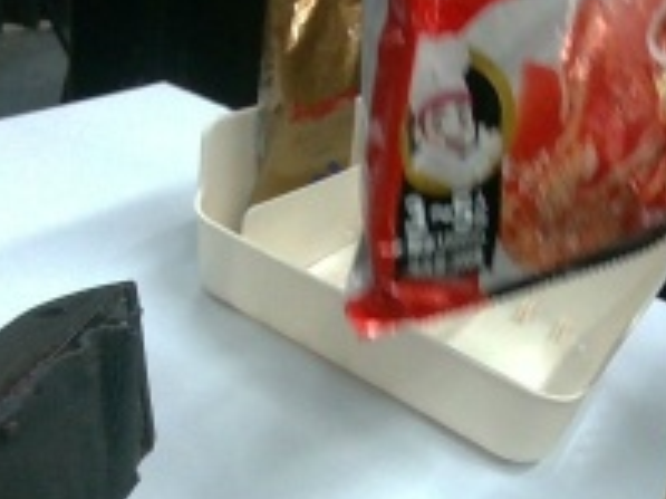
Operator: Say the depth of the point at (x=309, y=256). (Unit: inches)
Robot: 17.2 in
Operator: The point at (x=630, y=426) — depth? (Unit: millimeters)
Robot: 377 mm
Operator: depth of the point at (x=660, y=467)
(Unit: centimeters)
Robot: 35.3 cm
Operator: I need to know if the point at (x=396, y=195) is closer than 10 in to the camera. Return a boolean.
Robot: true
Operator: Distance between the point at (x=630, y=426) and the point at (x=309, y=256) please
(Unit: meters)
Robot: 0.208 m
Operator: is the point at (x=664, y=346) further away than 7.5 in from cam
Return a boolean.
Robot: true
